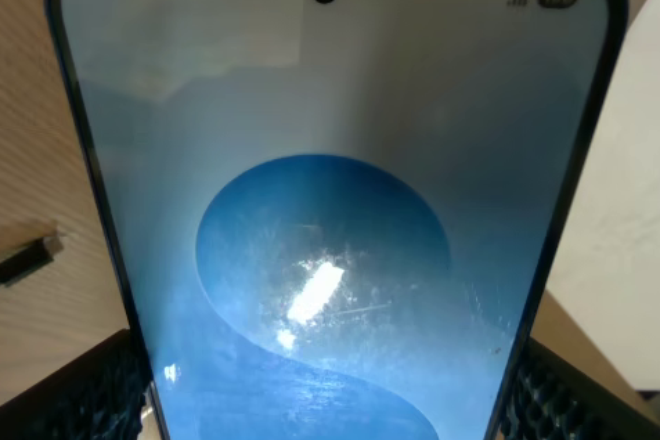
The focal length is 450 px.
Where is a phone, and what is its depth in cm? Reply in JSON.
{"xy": [335, 100], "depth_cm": 7.0}
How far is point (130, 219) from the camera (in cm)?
8.0
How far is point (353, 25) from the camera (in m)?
0.065
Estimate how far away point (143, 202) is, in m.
0.078
